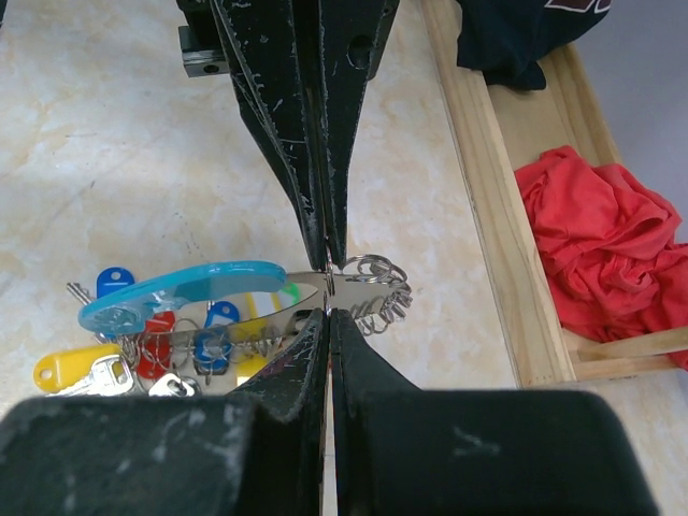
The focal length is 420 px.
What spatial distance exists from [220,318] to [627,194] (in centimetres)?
40.5

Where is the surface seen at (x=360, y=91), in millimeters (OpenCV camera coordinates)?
(5, -51, 127)

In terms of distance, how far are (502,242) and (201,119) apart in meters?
0.302

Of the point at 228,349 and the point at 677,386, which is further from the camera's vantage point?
the point at 677,386

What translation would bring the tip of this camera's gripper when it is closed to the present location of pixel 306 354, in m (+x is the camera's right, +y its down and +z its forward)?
(-0.005, 0.002, -0.049)

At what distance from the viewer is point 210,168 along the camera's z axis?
341 millimetres

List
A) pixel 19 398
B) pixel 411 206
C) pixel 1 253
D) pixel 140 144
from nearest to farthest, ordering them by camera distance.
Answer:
pixel 19 398 → pixel 1 253 → pixel 140 144 → pixel 411 206

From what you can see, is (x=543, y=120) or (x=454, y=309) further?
(x=543, y=120)

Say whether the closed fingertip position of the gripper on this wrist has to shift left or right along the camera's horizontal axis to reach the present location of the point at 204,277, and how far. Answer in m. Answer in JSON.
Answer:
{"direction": "left", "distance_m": 0.046}

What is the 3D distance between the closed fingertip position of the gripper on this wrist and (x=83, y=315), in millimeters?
114

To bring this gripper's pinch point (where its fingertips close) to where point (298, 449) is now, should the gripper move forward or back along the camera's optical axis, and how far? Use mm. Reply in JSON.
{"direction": "back", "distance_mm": 100}

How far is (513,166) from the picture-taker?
1.698ft

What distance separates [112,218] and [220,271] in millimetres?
189

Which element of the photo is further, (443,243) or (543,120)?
(543,120)

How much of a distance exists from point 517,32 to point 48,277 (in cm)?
48.9

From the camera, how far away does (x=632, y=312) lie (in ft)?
1.400

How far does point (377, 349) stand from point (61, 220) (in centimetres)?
24.7

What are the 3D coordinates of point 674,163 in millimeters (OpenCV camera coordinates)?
(408, -121, 514)

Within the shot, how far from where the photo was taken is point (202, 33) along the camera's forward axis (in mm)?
159

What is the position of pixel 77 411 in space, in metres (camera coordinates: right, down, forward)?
(-0.021, 0.012, 0.033)

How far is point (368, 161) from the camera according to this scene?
1.373ft

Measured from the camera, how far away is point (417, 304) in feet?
1.244

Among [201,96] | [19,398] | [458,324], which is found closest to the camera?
[19,398]

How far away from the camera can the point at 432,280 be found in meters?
0.398

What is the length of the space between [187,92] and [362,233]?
7.62 inches

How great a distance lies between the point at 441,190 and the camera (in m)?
0.449

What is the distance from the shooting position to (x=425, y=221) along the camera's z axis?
1.382 feet
